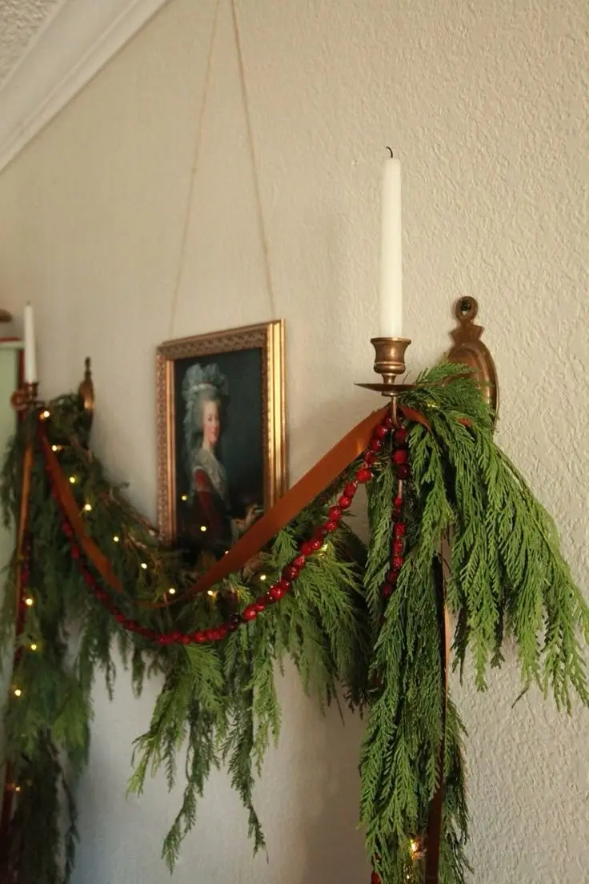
<question>The framed portrait painting length? Answer in cm.</question>
<answer>~34.2 centimeters</answer>
<question>The white taper candle at (391, 253) length? Answer in cm.</question>
<answer>~19.4 centimeters</answer>
<question>Does the white taper candle at (391, 253) surpass 5 centimeters in width? Write 1 for yes and 0 for no.</question>
<answer>0</answer>
<question>What's the grasp width for the brown satin ribbon at (255, 532)? Answer in cm.</question>
<answer>~3.2 centimeters</answer>
<question>How far does the framed portrait painting lie from the point of view of this shot? Answer in cm.</question>
<answer>~154.0 centimeters</answer>
<question>Using depth, how far is the white taper candle at (391, 253) from the brass candlestick holder at (390, 367)? Answer in cm.</question>
<answer>~12.5 centimeters</answer>
